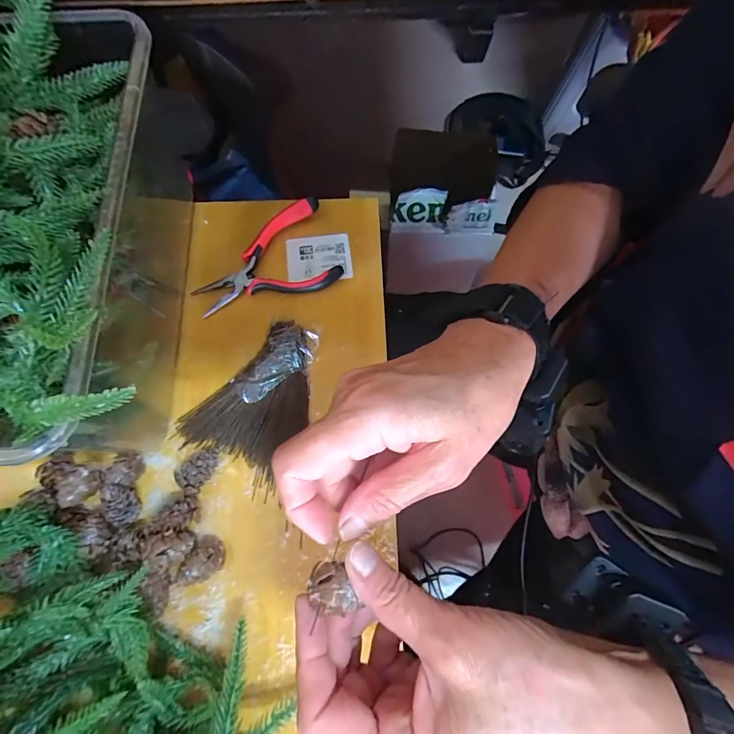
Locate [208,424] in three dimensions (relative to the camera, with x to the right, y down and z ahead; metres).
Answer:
(-0.126, 0.046, 0.319)

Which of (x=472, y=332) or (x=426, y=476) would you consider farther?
(x=472, y=332)

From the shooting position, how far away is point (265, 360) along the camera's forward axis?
0.327 m

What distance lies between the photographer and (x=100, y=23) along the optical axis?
0.895 ft

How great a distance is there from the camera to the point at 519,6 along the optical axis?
29.2cm

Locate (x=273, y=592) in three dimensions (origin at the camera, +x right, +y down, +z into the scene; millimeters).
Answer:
(-66, 160, 284)

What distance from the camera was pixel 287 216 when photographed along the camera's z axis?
1.234 ft

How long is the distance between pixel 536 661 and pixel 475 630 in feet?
0.079

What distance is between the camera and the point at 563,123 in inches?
39.51

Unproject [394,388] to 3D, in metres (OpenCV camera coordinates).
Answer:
(0.012, 0.009, 0.174)

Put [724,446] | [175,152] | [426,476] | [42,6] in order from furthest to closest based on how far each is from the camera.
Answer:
[175,152] → [42,6] → [724,446] → [426,476]

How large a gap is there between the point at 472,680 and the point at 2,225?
29.6cm

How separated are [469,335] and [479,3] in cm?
25.8

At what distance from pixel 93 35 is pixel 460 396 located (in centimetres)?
35.2

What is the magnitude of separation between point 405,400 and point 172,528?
21.2cm

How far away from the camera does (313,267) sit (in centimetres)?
37.5

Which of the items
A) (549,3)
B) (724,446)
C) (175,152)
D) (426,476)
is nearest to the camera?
(426,476)

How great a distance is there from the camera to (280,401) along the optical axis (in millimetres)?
325

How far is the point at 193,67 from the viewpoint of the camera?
523mm

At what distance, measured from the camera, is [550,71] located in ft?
3.539

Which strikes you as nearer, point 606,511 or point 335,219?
point 606,511

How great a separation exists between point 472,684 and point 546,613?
0.877ft

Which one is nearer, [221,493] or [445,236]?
[221,493]
